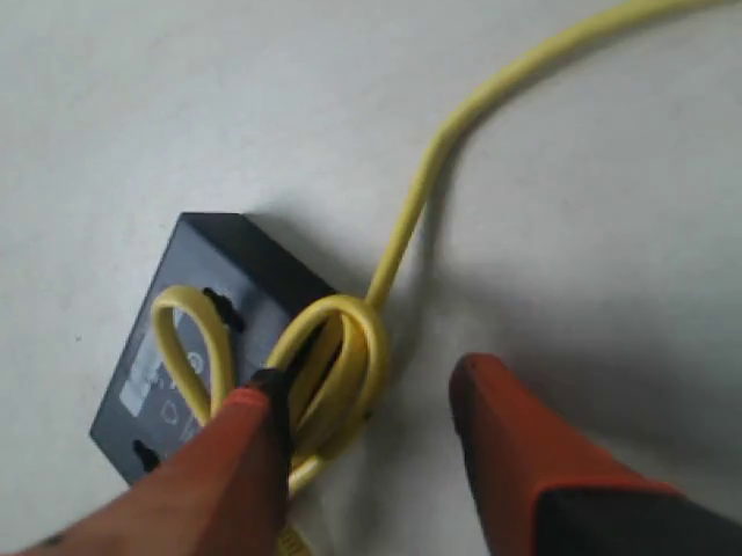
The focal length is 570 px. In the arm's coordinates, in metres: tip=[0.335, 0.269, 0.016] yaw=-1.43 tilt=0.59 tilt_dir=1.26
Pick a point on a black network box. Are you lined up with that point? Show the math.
Black network box: at (238, 264)
Going straight down, the gripper lands at: (436, 373)
Gap right in the image ≈ -0.046 m
Gap up in the image ≈ 0.027 m
Image right, in the arm's axes = (cos(yaw), sin(yaw)) = (cos(-1.43), sin(-1.43)) = (0.140, -0.990)
Image up, in the arm's axes = (-sin(yaw), cos(yaw)) = (0.990, 0.140)
Move = gap right * image right + gap up * image up = -0.046 * (0.140, -0.990) + 0.027 * (0.990, 0.140) = (0.020, 0.049) m
Goal = tip + move = (0.335, 0.269) + (0.020, 0.049) = (0.355, 0.318) m
Length of the move = sqrt(0.020^2 + 0.049^2) = 0.053 m
Lined up (within 0.02 m)? 0.053 >= 0.02, so no
